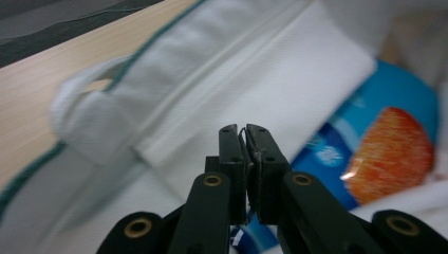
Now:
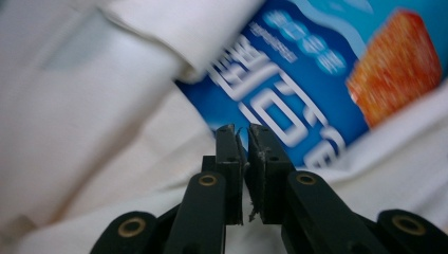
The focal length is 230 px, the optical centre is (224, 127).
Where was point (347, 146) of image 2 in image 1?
hidden
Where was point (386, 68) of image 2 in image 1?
[378, 159]
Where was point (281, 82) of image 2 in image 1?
hidden
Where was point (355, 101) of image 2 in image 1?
[350, 190]
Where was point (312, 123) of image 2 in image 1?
hidden
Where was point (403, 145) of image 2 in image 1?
hidden
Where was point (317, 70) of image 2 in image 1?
[317, 160]
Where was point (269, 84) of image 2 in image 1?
hidden
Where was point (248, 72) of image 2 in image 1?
hidden
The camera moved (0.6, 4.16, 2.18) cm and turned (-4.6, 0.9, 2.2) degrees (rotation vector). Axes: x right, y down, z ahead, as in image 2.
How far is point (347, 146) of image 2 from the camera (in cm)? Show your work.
In image 1: hidden, so can't triangulate
Depth by eye ≈ 13.0 cm
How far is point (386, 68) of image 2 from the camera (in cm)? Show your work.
In image 1: (378, 159)
Lens distortion: small
Corrected for the turn = (378, 159) rotated by (4.6, -0.9, -2.2) degrees = (373, 134)
Disparity in y = 134 − 68 = 66 px
Pixels from centre = 134 − 127 = 7 px
Depth = (focal length × move down − pixels from centre × move ahead) / disparity = (230 × 4.16 − 7 × 2.18) / 66 = (956.8 − 15.26) / 66 = 941.54 / 66 = 14.3 cm
